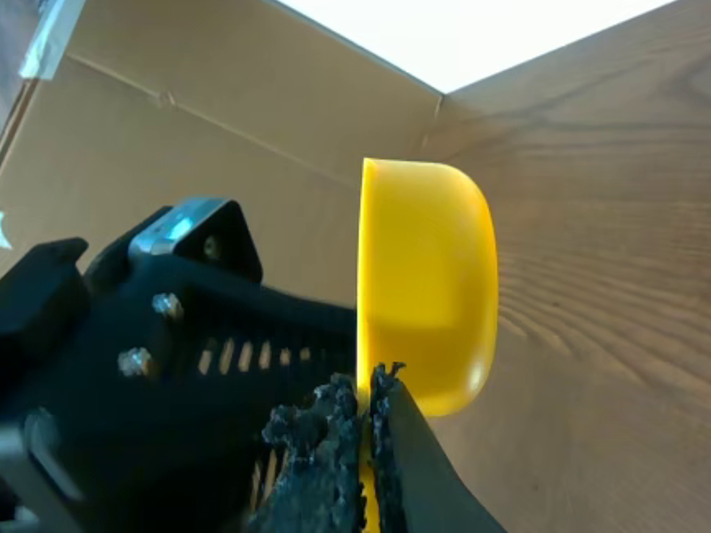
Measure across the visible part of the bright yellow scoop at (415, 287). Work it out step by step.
Physical size ≈ 3.0 cm
Opposite edges: (357, 286), (497, 290)
Size in pixels = √((497 − 357)² + (290 − 286)²) = 140 px
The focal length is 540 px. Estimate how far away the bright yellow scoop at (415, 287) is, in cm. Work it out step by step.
Distance = focal length × physical size / size in pixels = 540 × 3.0 / 140 = 11.6 cm
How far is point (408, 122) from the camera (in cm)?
92.2
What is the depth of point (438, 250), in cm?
11.0
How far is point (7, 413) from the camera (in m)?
0.108
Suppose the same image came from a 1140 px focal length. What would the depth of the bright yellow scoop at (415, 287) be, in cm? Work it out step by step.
Distance = focal length × physical size / size in pixels = 1140 × 3.0 / 140 = 24.4 cm
